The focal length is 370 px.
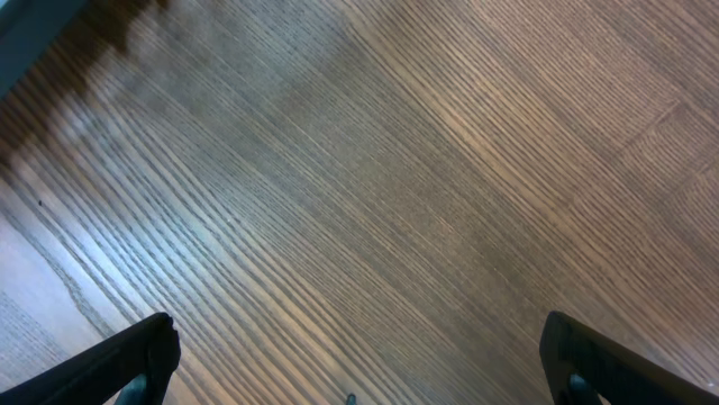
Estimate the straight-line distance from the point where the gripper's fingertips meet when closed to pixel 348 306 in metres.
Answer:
0.13

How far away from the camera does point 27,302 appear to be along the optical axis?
0.24m

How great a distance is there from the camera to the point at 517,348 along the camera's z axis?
0.21 meters

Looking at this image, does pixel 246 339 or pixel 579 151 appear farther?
pixel 246 339

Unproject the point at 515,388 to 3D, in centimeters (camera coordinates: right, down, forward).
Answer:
(9.3, 11.1, 21.8)

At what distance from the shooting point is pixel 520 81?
7.87 inches

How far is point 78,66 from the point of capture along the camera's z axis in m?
0.22

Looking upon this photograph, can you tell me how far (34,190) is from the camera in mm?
229

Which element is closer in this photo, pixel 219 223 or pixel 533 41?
pixel 533 41

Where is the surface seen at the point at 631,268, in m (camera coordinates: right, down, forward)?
(0.154, 0.037, 0.206)

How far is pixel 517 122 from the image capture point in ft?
0.66

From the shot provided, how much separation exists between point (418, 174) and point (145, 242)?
0.569 feet

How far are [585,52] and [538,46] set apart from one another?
2.5 centimetres

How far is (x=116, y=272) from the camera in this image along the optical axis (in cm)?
23.1

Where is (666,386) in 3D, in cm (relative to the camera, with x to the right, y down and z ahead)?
(5.0, 3.0, 5.9)

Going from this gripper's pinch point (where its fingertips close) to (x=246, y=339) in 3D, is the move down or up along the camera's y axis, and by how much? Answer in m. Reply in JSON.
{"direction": "down", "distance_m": 0.051}

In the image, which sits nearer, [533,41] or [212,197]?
[533,41]

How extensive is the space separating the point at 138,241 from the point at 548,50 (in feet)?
0.87

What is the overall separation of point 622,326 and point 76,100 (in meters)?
0.35

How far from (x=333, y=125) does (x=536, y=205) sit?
124 mm

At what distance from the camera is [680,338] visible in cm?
20.8

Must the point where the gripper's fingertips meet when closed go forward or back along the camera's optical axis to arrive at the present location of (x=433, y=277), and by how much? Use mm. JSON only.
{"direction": "forward", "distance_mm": 120}

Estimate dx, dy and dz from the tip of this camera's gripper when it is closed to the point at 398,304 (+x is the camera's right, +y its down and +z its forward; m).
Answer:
(0.023, 0.026, 0.123)

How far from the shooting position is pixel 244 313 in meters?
0.23

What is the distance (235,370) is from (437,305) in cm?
13.4
